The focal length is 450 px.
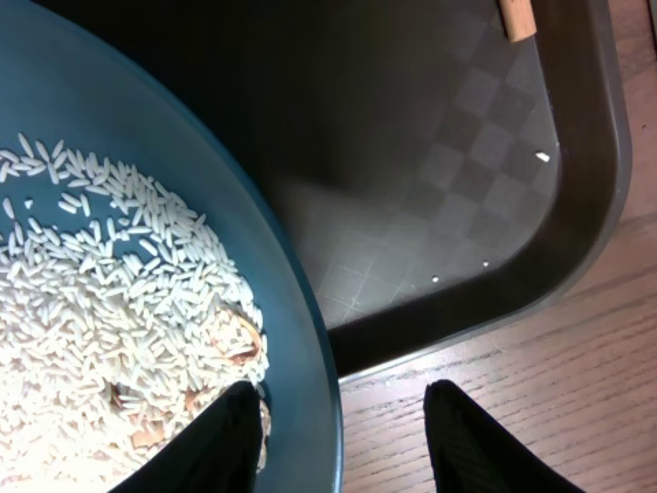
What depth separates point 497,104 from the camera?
0.450ft

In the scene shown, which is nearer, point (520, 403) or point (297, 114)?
point (297, 114)

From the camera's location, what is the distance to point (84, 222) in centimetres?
13.6

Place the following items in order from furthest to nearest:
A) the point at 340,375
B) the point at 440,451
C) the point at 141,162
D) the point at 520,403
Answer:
the point at 520,403, the point at 340,375, the point at 141,162, the point at 440,451

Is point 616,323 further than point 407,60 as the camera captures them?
Yes

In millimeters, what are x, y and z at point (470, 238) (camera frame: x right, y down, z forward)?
(48, -3, 150)

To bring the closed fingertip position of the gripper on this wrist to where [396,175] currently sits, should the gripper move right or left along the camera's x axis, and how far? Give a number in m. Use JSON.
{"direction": "right", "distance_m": 0.021}

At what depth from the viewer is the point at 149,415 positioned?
0.456ft

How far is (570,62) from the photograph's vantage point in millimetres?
128

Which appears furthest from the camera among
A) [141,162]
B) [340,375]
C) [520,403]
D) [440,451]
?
[520,403]

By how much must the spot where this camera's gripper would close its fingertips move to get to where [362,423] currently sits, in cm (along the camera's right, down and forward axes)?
(1.2, 3.6, 7.9)

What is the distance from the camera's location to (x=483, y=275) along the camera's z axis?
15.3cm

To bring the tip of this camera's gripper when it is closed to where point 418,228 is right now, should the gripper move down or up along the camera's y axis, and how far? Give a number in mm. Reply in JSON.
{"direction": "up", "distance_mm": 40}

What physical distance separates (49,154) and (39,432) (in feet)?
0.281

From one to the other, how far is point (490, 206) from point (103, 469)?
5.97 inches

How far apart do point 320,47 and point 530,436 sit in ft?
0.547

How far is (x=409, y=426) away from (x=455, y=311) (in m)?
0.056

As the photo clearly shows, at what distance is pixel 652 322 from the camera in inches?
6.47

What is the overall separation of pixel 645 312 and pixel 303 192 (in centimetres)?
13.6

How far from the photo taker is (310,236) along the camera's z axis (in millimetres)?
148

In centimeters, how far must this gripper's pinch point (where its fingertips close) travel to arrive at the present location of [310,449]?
3.4

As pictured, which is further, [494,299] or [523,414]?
[523,414]

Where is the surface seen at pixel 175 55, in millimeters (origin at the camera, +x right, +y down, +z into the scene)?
(-45, -56, 131)

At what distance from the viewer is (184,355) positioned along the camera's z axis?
0.138 meters

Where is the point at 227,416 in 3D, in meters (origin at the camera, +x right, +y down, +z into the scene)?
(-0.017, 0.029, 0.077)

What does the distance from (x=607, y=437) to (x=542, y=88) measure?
0.144m

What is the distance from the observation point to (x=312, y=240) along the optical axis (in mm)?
148
